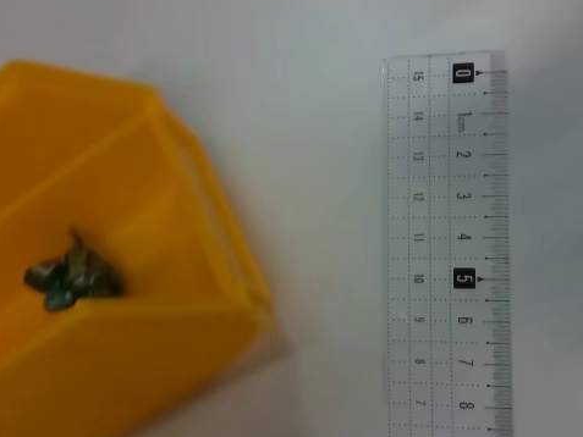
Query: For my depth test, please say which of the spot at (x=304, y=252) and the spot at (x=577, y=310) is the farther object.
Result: Between the spot at (x=304, y=252) and the spot at (x=577, y=310), the greater distance from the camera belongs to the spot at (x=304, y=252).
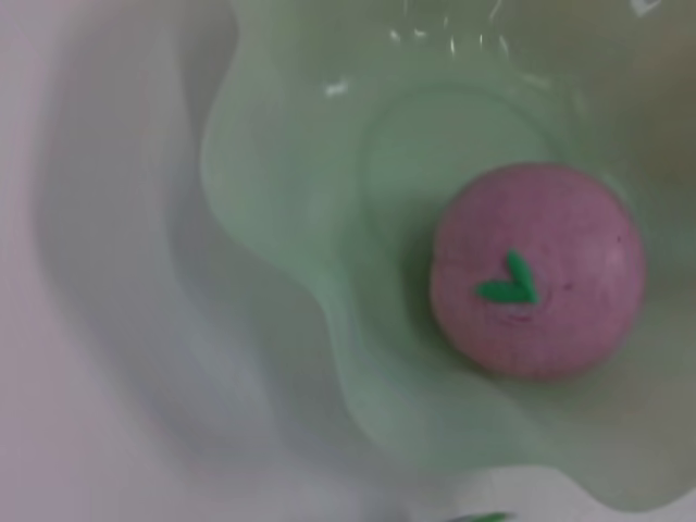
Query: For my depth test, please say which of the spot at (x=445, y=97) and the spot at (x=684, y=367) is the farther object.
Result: Between the spot at (x=445, y=97) and the spot at (x=684, y=367), the greater distance from the camera belongs to the spot at (x=445, y=97).
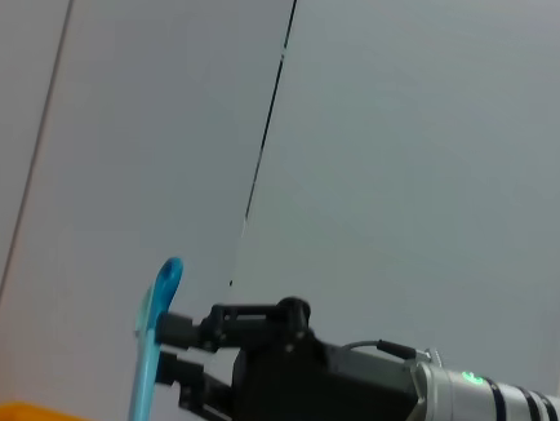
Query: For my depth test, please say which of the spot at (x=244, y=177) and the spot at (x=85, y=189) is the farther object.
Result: Between the spot at (x=244, y=177) and the spot at (x=85, y=189), the greater distance from the camera belongs to the spot at (x=244, y=177).
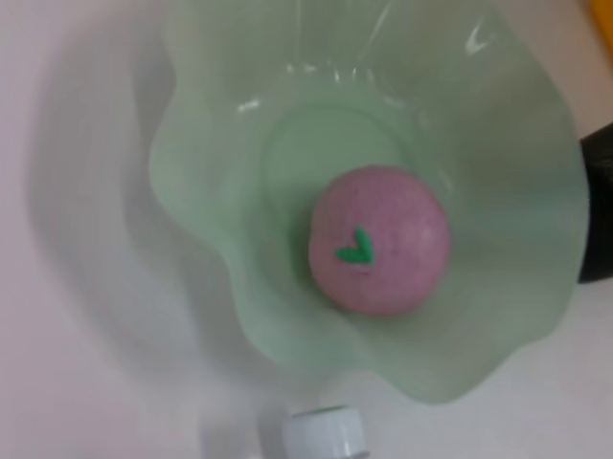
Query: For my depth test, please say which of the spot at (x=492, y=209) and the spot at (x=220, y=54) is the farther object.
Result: Between the spot at (x=492, y=209) and the spot at (x=220, y=54), the greater distance from the camera belongs to the spot at (x=492, y=209).
